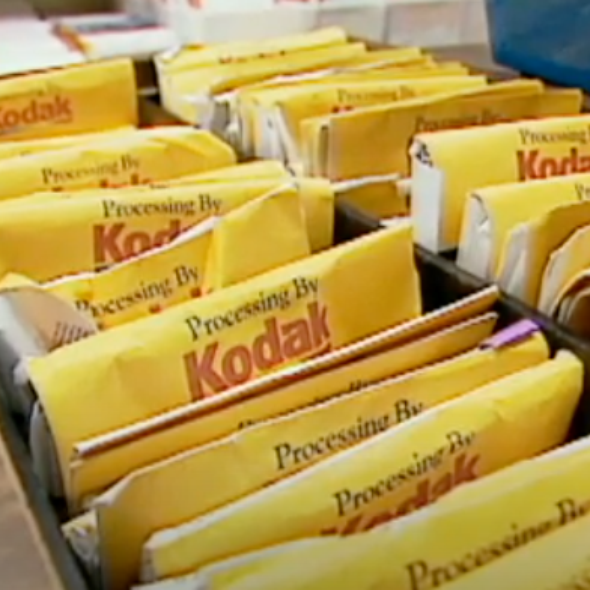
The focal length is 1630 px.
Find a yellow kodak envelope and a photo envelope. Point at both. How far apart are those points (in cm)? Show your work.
Yellow kodak envelope: at (250, 440), depth ≈ 56.0 cm
Photo envelope: at (383, 458), depth ≈ 55.2 cm
Difference across the image ≈ 4.5 cm
Depth difference = 56.0 − 55.2 = 0.8 cm
Straight-line distance = √(difference across the image² + depth difference²) = √(4.5² + 0.8²) = 4.6 cm
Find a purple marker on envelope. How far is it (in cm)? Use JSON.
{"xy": [510, 334], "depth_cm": 63.3}
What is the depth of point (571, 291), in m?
0.675
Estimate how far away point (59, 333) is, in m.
0.654
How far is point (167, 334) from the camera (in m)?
0.619
